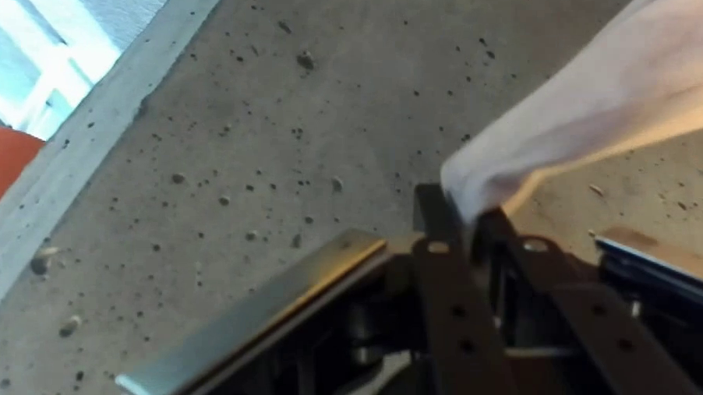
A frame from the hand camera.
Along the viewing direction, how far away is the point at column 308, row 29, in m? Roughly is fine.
It's roughly 0.21 meters from the lens.

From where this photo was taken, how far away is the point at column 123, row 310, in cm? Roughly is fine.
It's roughly 16 centimeters from the lens.

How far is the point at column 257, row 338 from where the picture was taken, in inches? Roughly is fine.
Somewhere near 4 inches.

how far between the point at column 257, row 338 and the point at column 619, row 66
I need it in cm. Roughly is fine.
It comes to 11 centimeters.

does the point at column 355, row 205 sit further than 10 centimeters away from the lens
Yes

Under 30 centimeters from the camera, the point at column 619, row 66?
Yes

